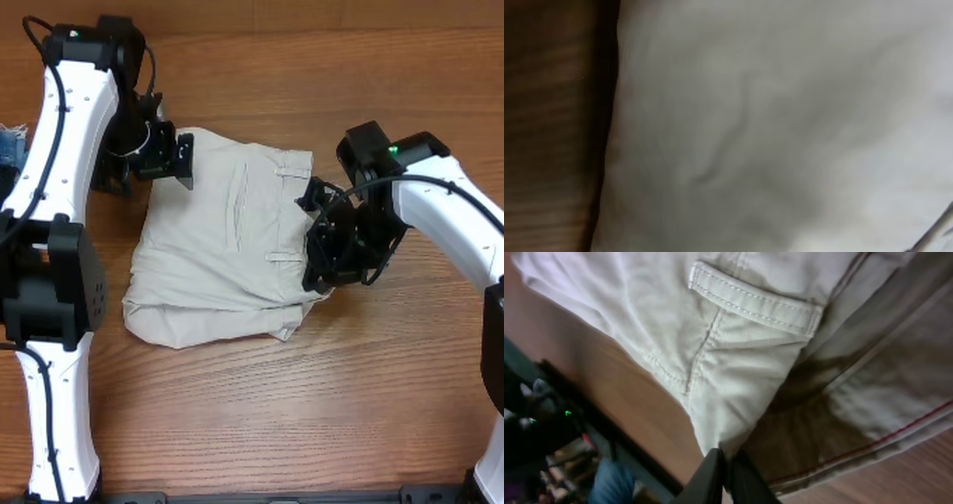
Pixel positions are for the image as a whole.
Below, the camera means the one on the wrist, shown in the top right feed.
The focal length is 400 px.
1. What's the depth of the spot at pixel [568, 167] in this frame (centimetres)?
17.1
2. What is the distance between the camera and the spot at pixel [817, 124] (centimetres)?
17.0
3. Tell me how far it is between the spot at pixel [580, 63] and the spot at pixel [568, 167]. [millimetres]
48
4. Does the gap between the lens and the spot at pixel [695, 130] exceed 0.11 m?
yep
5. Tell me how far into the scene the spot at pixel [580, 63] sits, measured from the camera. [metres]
0.153
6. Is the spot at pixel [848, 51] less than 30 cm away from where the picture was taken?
yep
